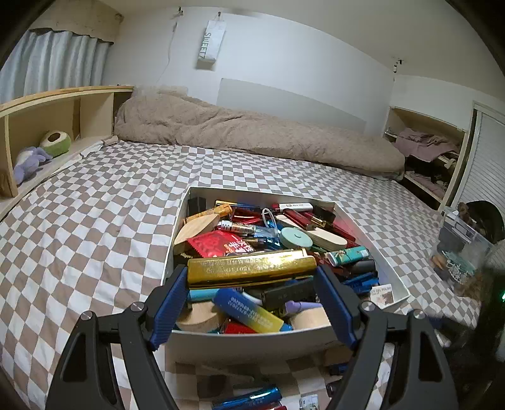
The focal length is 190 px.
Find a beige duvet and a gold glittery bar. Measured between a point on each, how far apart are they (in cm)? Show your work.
Beige duvet: pixel (155, 118), depth ≈ 80.6 cm
Gold glittery bar: pixel (256, 268), depth ≈ 10.9 cm
Difference in the image plane ≈ 71.4 cm
Depth difference = 80.6 − 10.9 = 69.7 cm
Straight-line distance = √(difference in the image plane² + depth difference²) = √(71.4² + 69.7²) = 99.8 cm
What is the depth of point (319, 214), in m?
0.359
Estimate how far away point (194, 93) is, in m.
1.030
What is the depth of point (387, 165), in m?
1.038
